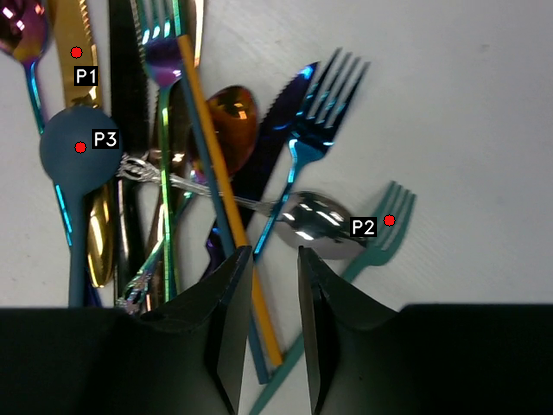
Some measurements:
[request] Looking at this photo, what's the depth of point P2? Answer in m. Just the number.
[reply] 0.19
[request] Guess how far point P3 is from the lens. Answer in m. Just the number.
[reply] 0.17
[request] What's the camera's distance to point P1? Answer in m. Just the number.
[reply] 0.17
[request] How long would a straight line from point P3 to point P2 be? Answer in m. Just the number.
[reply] 0.17
